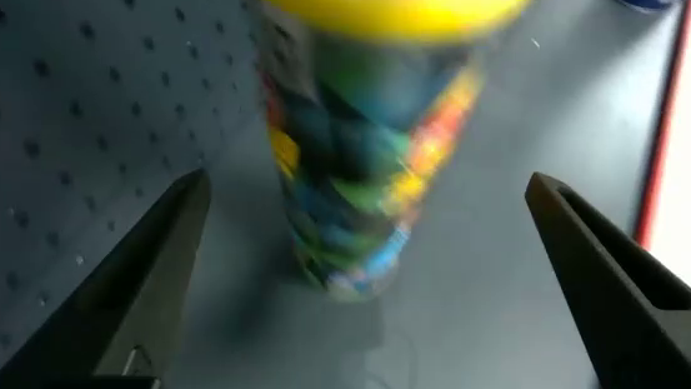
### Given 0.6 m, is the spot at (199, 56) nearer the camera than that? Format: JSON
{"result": true}

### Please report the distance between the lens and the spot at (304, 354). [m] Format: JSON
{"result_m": 0.244}

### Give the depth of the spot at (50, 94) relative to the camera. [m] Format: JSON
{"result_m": 0.185}

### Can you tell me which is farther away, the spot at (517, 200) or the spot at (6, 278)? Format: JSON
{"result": "spot at (517, 200)"}

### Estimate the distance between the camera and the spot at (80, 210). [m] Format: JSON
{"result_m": 0.225}

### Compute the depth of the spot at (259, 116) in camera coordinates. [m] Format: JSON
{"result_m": 0.346}

